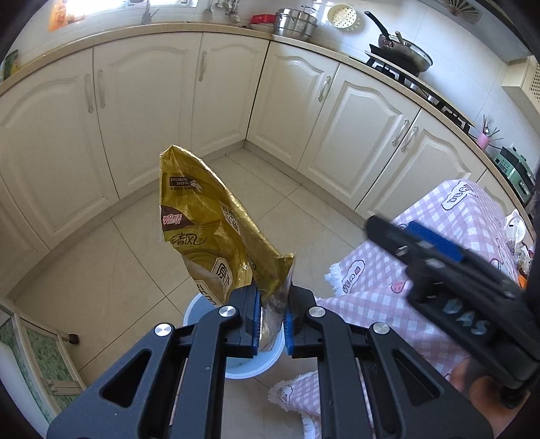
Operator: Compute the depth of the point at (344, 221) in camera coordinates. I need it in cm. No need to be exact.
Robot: I'd say 114 centimeters.
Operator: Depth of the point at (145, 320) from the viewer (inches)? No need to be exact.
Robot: Somewhere near 23 inches.
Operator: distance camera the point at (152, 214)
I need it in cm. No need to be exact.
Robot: It's 86 centimeters away.
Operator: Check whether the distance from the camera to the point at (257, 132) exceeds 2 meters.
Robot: No
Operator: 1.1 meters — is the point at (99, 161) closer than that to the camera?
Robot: Yes
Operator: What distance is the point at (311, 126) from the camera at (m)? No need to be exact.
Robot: I'd say 0.98 meters.
